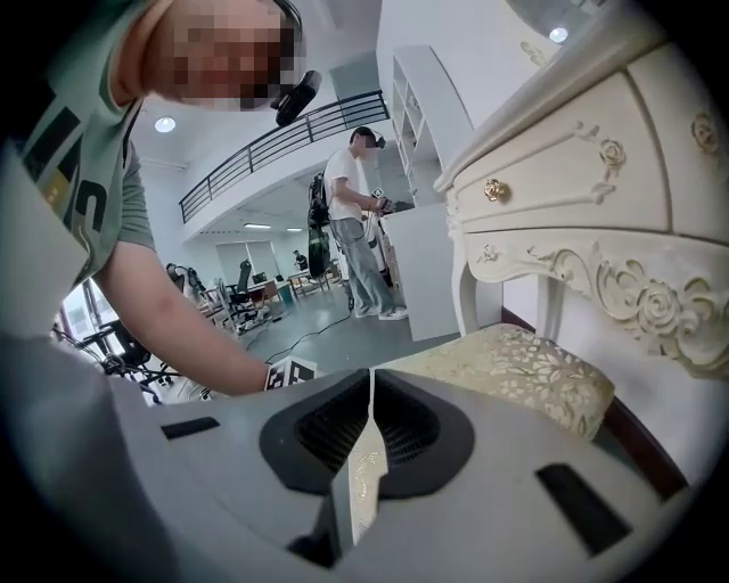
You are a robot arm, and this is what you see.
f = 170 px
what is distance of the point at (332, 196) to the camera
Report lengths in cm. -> 118.7 centimetres
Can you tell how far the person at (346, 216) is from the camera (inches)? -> 47.7 inches
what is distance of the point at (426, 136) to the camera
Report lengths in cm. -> 87.8 centimetres
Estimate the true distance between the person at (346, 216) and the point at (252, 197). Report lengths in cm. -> 346.6 centimetres
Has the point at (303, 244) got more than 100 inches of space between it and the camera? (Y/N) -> Y
